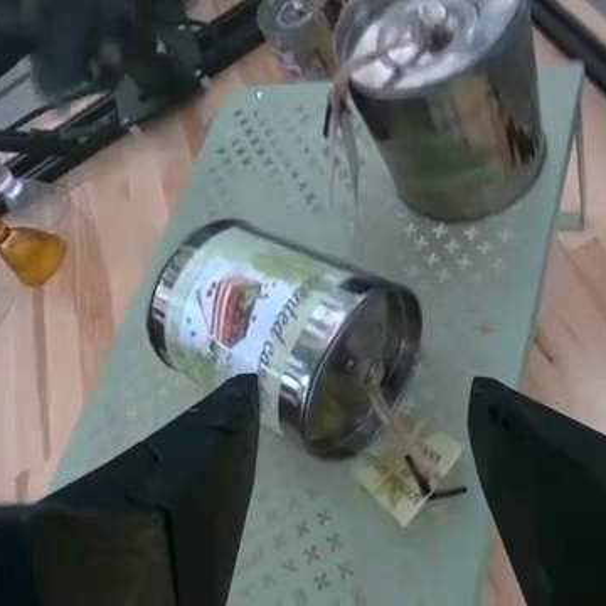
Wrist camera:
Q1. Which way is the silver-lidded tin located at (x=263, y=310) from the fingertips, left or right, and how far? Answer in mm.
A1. In the left-right direction, the silver-lidded tin located at (x=263, y=310) is displaced from the claw by 29 mm left.

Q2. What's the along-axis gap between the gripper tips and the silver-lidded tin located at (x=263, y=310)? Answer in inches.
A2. The approach-axis offset between the TCP and the silver-lidded tin located at (x=263, y=310) is 3.7 in.

